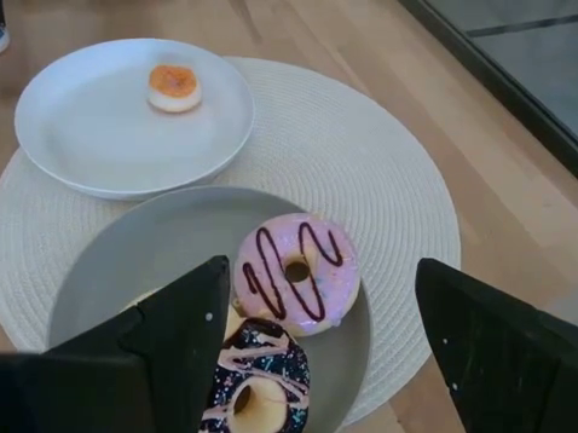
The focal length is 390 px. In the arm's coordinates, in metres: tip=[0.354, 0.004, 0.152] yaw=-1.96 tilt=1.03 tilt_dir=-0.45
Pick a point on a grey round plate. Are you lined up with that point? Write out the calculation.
Grey round plate: pixel (133, 261)
Spot straight below the gripper: (290, 392)
Gap right in the picture ≈ -0.103 m
Gap up in the picture ≈ 0.086 m
Picture right, in the arm's axes = (cos(yaw), sin(yaw)) = (cos(-1.96), sin(-1.96)) = (-0.379, -0.925)
Picture up, in the arm's axes = (-sin(yaw), cos(yaw)) = (0.925, -0.379)
Move = gap right × picture right + gap up × picture up = -0.103 × (-0.379, -0.925) + 0.086 × (0.925, -0.379) = (0.119, 0.063) m
New position = tip + move = (0.354, 0.004) + (0.119, 0.063) = (0.473, 0.067) m
Distance to move = √(0.119² + 0.063²) = 0.135 m
Lined up (within 0.02 m)? 0.135 ≥ 0.02, so no
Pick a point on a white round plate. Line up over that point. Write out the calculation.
White round plate: pixel (85, 133)
Spot straight below the gripper: (290, 392)
Gap right in the picture ≈ -0.174 m
Gap up in the picture ≈ 0.210 m
Picture right, in the arm's axes = (cos(yaw), sin(yaw)) = (cos(-1.96), sin(-1.96)) = (-0.379, -0.925)
Picture up, in the arm's axes = (-sin(yaw), cos(yaw)) = (0.925, -0.379)
Move = gap right × picture right + gap up × picture up = -0.174 × (-0.379, -0.925) + 0.210 × (0.925, -0.379) = (0.260, 0.081) m
New position = tip + move = (0.354, 0.004) + (0.260, 0.081) = (0.614, 0.085) m
Distance to move = √(0.260² + 0.081²) = 0.272 m
Already lined up (within 0.02 m)? 0.272 ≥ 0.02, so no
